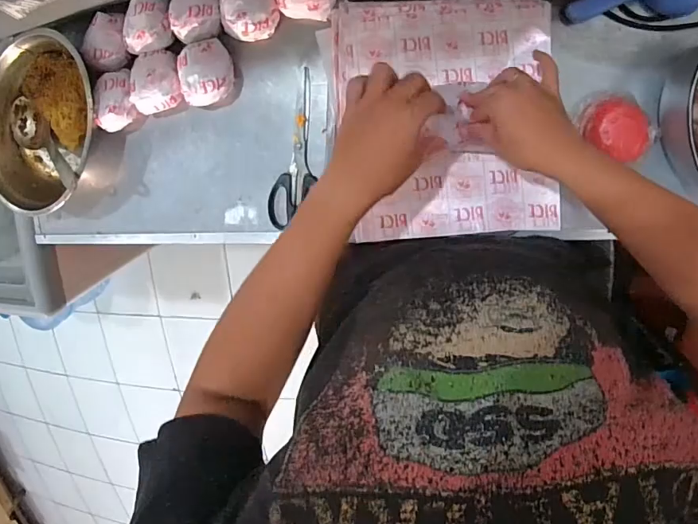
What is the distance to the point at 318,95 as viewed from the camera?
1.934 feet

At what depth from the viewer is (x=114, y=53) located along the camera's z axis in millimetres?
561

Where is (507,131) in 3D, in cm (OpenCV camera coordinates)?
(14.1, -11.9, 41.7)

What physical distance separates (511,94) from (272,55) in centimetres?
32.0

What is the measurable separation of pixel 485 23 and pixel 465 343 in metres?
0.405

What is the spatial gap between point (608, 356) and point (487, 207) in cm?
32.1

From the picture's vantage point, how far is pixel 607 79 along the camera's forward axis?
0.528 meters

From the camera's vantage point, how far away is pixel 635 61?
20.17 inches

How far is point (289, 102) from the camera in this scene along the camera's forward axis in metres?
0.594

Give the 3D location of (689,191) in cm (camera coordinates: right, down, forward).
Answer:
(44.9, -9.2, 53.7)

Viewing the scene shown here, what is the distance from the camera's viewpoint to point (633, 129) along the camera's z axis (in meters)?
0.486

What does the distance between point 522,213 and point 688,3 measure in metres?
0.374

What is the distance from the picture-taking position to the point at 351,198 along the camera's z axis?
427 mm

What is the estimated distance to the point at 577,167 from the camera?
0.387m

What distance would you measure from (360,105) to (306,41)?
0.188 m

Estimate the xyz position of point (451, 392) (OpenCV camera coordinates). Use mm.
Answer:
(56, 74, 268)

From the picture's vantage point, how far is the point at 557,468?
20.3 centimetres
